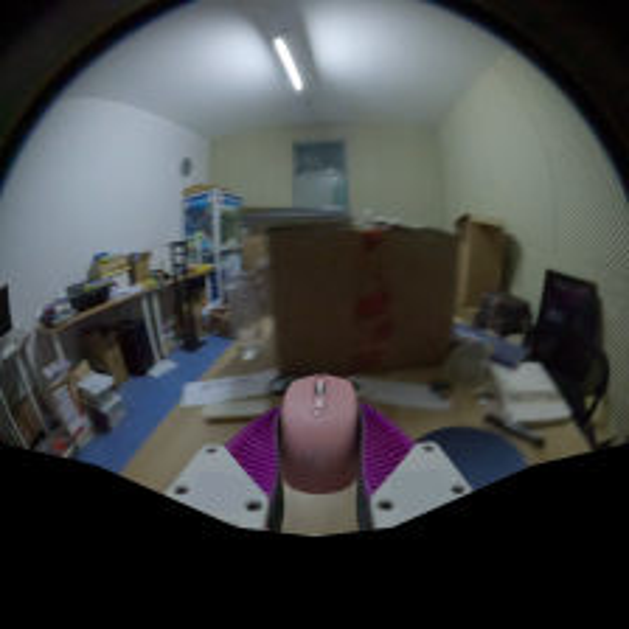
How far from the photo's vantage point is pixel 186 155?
283.9 centimetres

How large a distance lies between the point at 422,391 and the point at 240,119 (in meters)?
4.276

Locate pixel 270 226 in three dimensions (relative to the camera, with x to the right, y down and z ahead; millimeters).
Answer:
(-84, -169, 447)

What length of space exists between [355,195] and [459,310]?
7.990 ft

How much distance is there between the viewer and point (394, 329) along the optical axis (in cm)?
50.2

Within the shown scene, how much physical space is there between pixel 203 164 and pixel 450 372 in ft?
15.024

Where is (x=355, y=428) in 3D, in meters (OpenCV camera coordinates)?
(0.022, 0.063, 0.125)

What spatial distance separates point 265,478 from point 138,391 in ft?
6.858

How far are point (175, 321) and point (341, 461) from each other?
2.906 metres

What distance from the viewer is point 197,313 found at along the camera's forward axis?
272.3cm

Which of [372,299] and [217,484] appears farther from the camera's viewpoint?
[372,299]

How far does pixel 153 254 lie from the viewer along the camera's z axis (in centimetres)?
252.4

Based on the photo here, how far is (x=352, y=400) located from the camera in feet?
0.447

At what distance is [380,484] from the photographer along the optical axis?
0.075m

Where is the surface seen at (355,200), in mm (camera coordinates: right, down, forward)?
(627, -1761, 3513)

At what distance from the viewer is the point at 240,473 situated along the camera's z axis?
79 mm

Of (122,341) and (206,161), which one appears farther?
(206,161)

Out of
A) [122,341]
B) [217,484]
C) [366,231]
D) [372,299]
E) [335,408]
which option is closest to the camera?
[217,484]

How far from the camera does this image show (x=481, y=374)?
0.448m

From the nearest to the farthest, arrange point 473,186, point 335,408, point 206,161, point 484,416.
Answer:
point 335,408 < point 484,416 < point 473,186 < point 206,161

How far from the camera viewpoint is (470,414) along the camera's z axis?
1.160 feet

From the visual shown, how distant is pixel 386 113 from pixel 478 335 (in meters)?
3.855

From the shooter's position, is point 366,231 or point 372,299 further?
point 372,299
